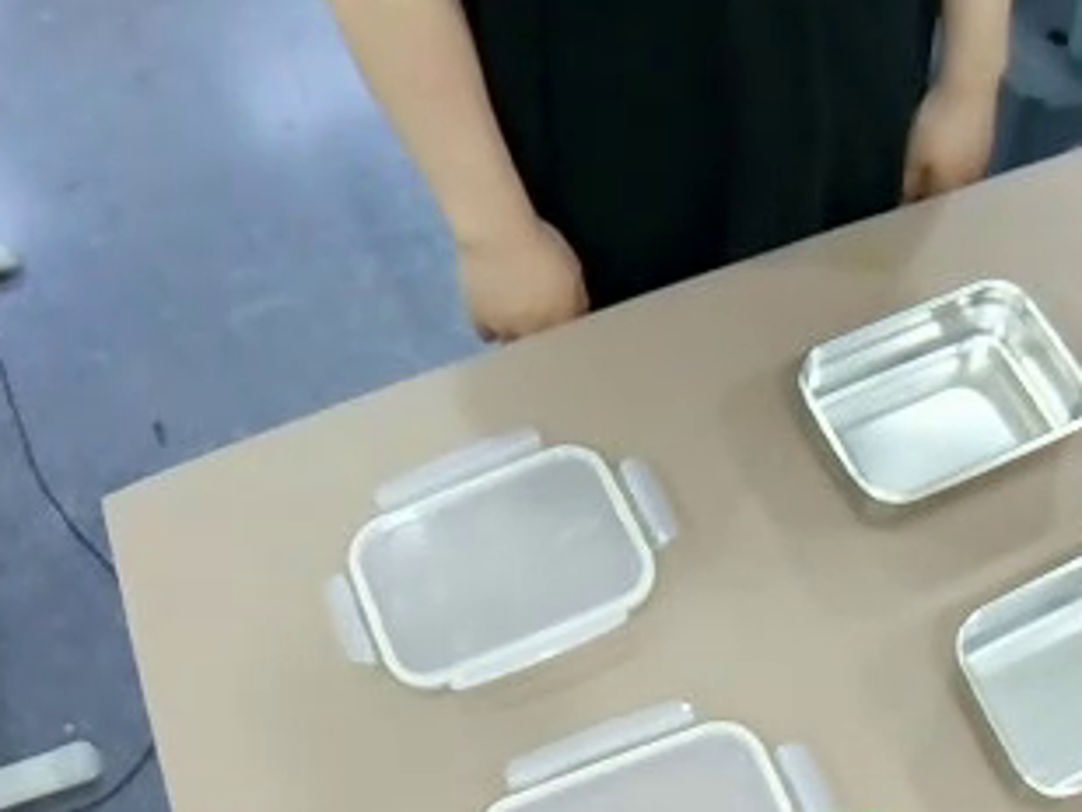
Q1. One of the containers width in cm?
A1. 12.3 cm

